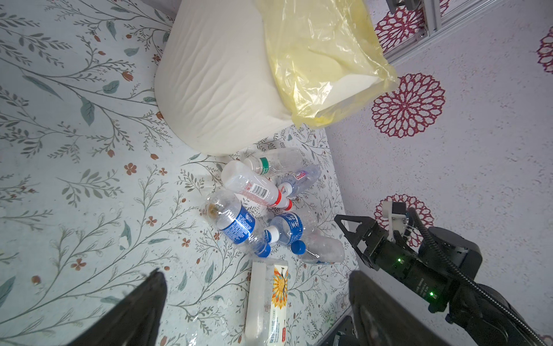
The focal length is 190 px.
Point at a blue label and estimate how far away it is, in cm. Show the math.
Location: (239, 231)
Opposite edges: (234, 220), (250, 234)
Size in pixels = √((250 − 234)² + (234 − 220)²) = 21 px
Physical size ≈ 3.8 cm
Distance = focal length × physical size ÷ size in pixels = 190 × 3.8 ÷ 21 = 34.4 cm
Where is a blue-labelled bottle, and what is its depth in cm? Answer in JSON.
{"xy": [225, 213], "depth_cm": 31.6}
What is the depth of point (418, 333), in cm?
6.0
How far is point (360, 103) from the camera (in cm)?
25.4
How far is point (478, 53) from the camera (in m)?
0.56
